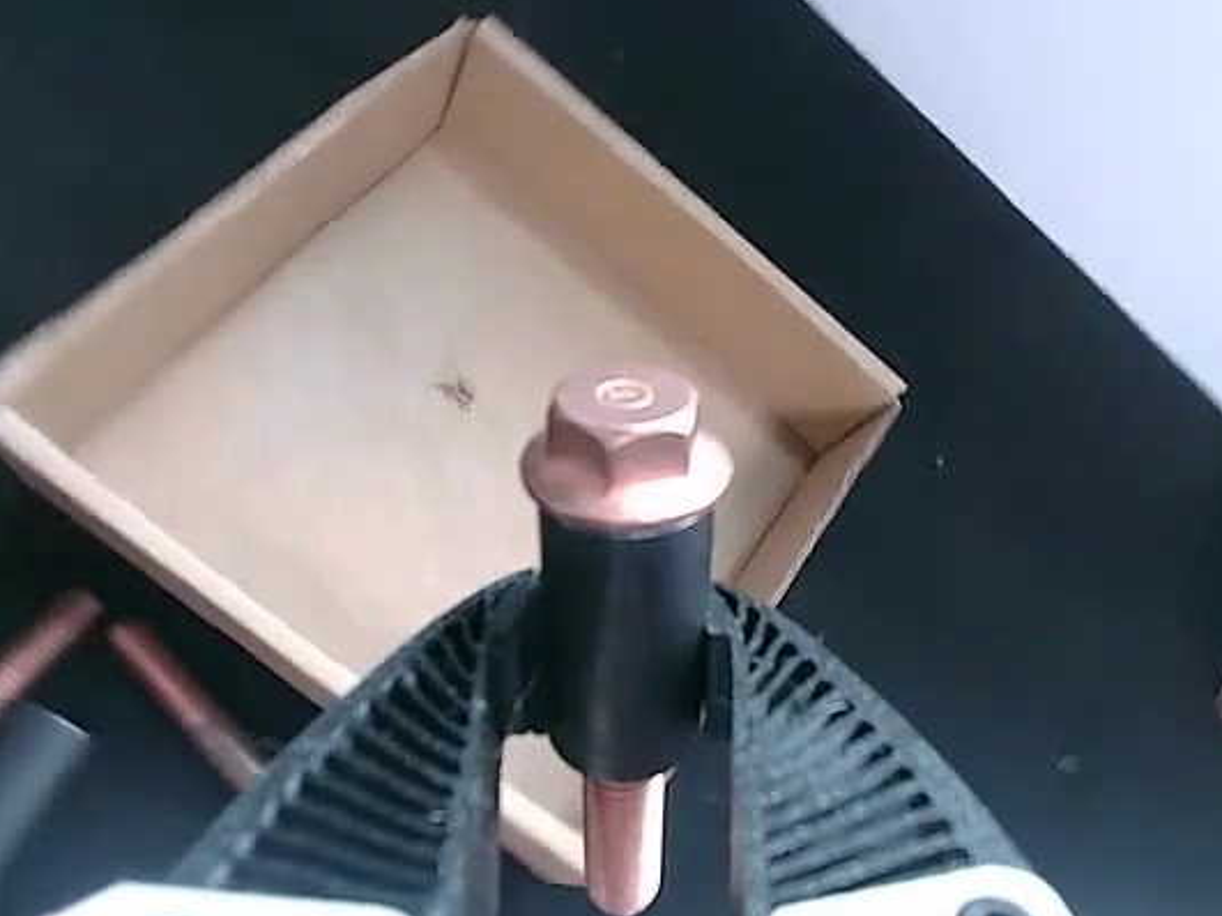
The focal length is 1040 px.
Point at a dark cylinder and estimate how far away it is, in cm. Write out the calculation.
Location: (622, 601)
Opposite edges: (546, 649), (700, 649)
Size in the image = 700 - 546 = 154 px
Physical size ~ 1.7 cm
Distance = focal length * physical size / size in the image = 1040 * 1.7 / 154 = 11.5 cm
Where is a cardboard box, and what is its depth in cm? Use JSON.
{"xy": [288, 408], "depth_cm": 26.7}
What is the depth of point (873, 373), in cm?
29.7
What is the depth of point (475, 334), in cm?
29.7
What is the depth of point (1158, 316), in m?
0.401
